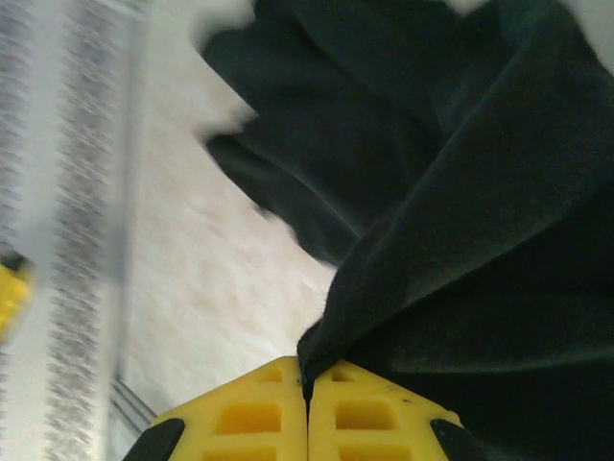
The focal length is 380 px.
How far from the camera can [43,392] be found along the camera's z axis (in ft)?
2.13

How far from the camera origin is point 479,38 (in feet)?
0.73

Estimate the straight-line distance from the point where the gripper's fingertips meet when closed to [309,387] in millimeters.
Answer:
19

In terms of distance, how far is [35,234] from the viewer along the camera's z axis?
63.4 centimetres

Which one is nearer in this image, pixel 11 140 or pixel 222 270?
pixel 222 270

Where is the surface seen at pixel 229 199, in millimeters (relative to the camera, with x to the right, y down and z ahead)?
(-90, -41, 439)

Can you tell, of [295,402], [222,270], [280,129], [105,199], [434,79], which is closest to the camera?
[295,402]

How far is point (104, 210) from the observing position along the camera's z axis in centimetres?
70.5

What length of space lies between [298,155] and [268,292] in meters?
0.16

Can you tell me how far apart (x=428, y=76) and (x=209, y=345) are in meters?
0.38

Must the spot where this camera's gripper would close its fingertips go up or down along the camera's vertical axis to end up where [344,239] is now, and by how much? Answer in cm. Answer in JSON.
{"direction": "up", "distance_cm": 3.2}

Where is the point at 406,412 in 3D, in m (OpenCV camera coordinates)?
(0.017, 0.031, 0.065)

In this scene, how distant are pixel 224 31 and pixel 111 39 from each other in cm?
49.2

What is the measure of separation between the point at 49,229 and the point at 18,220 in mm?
45

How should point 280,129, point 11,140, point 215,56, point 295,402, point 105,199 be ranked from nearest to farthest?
point 295,402
point 280,129
point 215,56
point 11,140
point 105,199

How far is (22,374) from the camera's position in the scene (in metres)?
0.63

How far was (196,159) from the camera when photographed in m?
0.51

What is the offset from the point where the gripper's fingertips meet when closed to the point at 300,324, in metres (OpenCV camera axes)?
(-0.006, 0.046, 0.252)

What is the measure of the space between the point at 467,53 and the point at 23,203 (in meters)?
0.69

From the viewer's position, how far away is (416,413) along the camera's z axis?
0.07 meters

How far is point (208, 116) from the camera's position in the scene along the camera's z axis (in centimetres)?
48.4

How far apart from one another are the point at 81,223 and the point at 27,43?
1.001ft

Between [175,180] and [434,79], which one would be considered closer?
[434,79]

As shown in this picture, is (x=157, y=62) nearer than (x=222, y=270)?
No

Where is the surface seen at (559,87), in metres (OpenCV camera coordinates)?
(0.119, -0.069, 0.176)

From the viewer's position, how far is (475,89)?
0.702 feet

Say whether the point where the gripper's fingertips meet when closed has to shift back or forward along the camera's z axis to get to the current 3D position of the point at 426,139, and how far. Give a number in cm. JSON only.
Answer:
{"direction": "forward", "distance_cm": 14.5}
